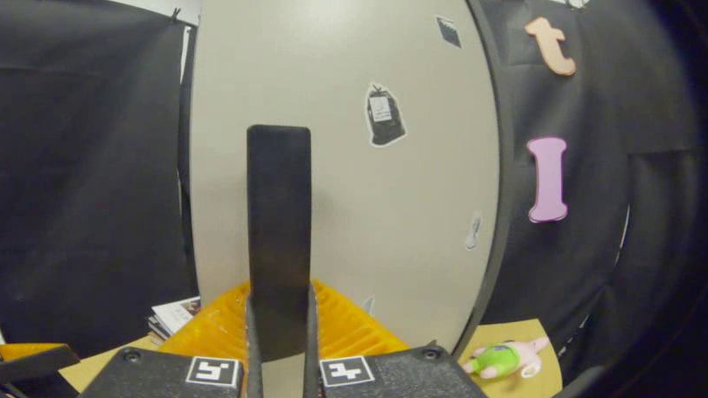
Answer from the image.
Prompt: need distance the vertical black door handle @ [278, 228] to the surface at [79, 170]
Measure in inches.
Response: 18.6

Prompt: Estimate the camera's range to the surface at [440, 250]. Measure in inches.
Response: 6.2

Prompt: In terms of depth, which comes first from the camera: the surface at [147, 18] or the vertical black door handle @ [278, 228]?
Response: vertical black door handle @ [278, 228]

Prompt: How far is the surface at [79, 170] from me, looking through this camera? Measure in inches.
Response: 12.0

